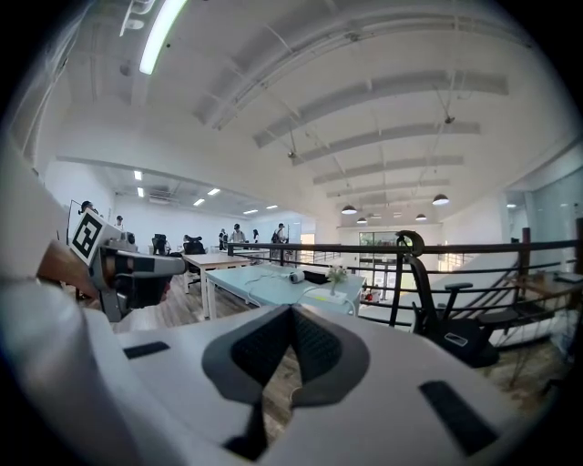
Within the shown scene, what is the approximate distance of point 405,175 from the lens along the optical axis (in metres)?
3.868

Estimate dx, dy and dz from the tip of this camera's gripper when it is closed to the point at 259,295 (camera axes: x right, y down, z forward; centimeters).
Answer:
(-17.4, 27.3, 58.0)

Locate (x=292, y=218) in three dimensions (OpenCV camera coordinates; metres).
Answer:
(-0.011, -0.655, 5.795)

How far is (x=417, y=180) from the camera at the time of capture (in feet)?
13.096

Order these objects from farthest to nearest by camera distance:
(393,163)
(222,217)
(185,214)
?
(222,217) → (185,214) → (393,163)

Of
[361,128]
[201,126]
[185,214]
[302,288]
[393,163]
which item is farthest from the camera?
[185,214]

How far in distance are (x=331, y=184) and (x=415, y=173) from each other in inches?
126.73

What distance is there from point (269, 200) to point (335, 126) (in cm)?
253.0

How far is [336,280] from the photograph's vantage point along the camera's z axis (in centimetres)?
95.1

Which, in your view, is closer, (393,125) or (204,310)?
(204,310)

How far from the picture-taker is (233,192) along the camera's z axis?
2.906 meters

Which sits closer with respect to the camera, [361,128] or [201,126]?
[201,126]

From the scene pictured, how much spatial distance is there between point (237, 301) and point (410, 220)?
23.322 ft

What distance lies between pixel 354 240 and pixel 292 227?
3232mm

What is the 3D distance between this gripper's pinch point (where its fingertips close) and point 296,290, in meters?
0.747

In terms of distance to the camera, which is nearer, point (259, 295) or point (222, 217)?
point (259, 295)

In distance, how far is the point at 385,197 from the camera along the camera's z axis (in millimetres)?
5428

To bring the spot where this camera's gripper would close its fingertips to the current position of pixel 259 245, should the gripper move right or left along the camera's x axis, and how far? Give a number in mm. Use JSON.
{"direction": "left", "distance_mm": 554}

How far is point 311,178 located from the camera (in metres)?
5.284

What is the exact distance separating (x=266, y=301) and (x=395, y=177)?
18.950ft

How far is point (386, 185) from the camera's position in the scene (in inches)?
186.95

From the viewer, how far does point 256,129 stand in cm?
272.2

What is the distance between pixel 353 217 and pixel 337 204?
106.7 cm

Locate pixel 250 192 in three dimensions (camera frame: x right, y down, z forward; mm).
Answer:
(-1024, -1018, 3188)

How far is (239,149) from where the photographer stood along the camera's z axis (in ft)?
9.329

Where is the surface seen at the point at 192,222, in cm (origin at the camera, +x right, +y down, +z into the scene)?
(-424.8, -50.0, 506.3)

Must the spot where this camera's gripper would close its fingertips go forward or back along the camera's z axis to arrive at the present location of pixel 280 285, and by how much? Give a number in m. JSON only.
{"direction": "forward", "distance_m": 0.781}
